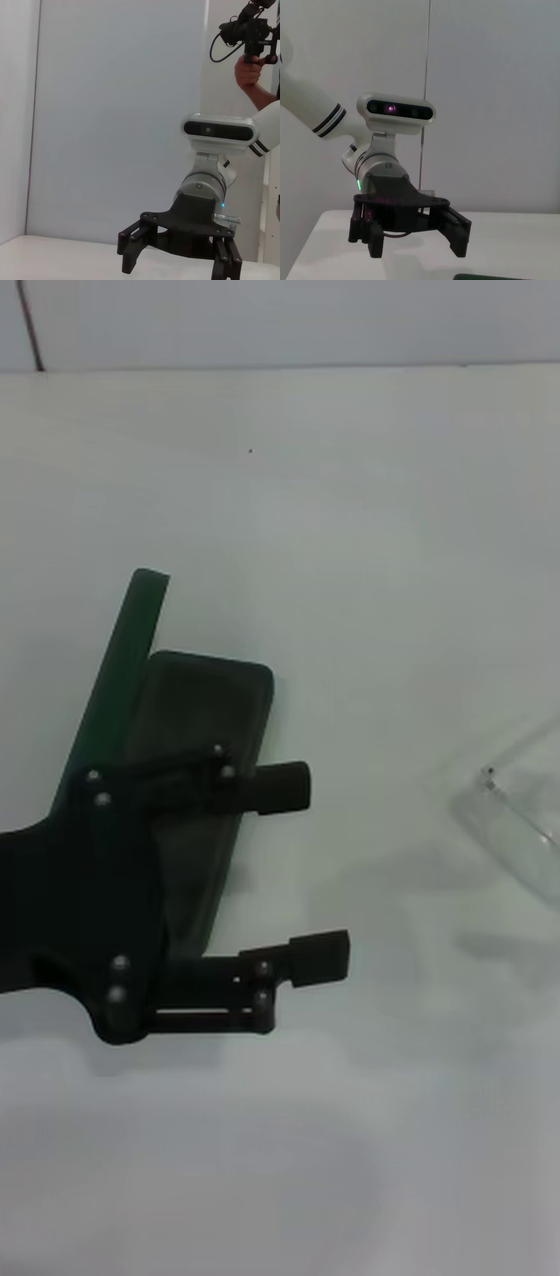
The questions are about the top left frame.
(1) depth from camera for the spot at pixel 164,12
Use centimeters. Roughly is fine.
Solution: 86 cm
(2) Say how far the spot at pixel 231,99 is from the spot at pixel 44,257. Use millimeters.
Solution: 967 mm
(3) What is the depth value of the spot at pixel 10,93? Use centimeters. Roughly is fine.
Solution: 80 cm
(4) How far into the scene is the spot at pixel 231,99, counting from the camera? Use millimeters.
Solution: 1400 mm
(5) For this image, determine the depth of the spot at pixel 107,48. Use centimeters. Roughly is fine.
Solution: 88 cm
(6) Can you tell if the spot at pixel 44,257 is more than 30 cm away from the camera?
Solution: yes
